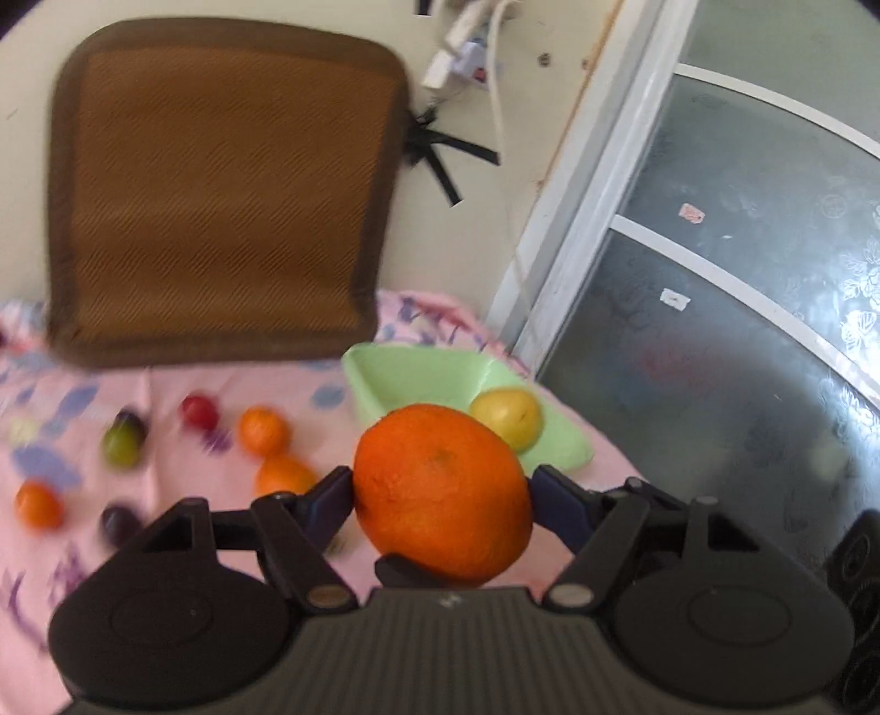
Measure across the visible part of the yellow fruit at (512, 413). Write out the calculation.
Actual size ≈ 6.1 cm
Edges: (485, 390), (540, 437)
Apparent size = √((540 − 485)² + (437 − 390)²) = 72 px
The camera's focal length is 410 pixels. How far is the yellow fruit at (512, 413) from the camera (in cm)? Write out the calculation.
Distance from the camera = focal length × actual size ÷ apparent size = 410 × 6.1 ÷ 72 = 34.7 cm
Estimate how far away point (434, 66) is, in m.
0.351
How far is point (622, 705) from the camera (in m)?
0.034
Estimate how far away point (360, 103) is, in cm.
34.0
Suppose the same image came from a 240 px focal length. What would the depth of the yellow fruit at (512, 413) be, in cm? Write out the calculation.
Distance from the camera = focal length × actual size ÷ apparent size = 240 × 6.1 ÷ 72 = 20.3 cm
